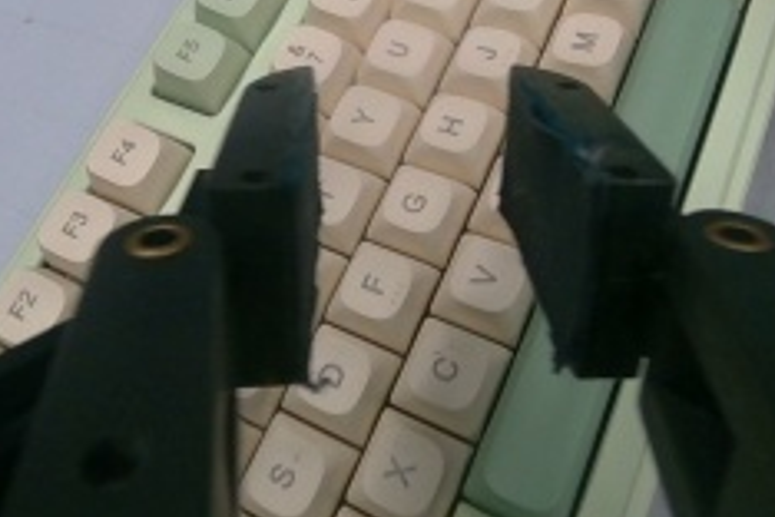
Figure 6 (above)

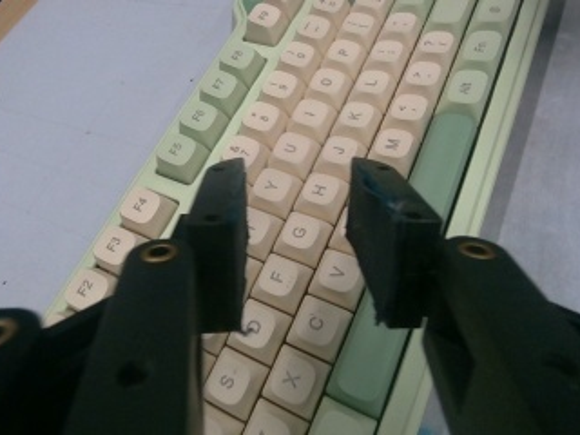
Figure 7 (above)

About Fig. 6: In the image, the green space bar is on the right.
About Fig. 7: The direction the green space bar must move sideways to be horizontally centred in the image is left.
